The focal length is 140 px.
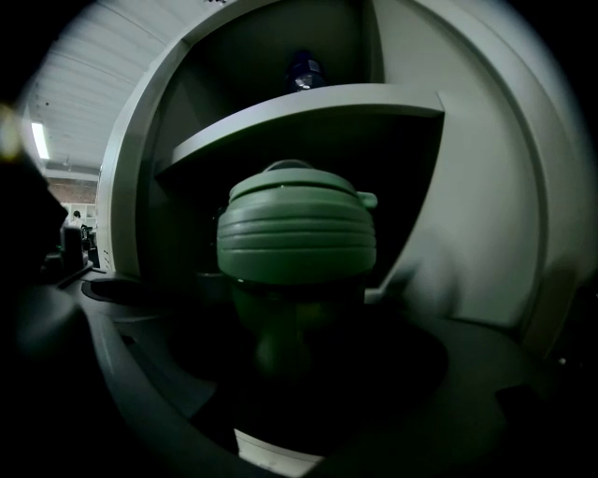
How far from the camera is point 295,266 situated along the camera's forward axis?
60 millimetres

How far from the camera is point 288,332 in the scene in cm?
6.8

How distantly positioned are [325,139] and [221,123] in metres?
0.089

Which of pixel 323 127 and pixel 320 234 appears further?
pixel 323 127

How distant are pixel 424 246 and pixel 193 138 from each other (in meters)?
0.233

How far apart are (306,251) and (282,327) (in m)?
0.044

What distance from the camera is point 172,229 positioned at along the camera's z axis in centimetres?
15.3

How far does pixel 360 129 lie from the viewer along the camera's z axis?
0.299ft

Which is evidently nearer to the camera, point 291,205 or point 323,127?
point 291,205

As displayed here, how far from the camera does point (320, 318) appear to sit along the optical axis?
0.221 feet

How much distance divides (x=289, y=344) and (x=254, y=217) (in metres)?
0.071

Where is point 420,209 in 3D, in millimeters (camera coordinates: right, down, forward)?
(111, -26, 105)

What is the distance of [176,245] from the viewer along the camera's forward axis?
0.159 metres

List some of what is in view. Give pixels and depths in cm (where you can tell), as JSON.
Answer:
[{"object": "green jug", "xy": [297, 233], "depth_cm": 6.0}, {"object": "open locker", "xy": [467, 196]}]

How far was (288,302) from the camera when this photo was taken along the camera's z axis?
0.066 meters

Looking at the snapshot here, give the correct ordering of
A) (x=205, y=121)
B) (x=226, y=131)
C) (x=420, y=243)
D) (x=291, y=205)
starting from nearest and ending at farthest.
(x=291, y=205)
(x=226, y=131)
(x=420, y=243)
(x=205, y=121)

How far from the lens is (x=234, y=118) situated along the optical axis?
0.277 ft

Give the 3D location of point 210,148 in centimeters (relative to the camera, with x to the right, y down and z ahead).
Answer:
(-7.8, -7.8, 10.0)
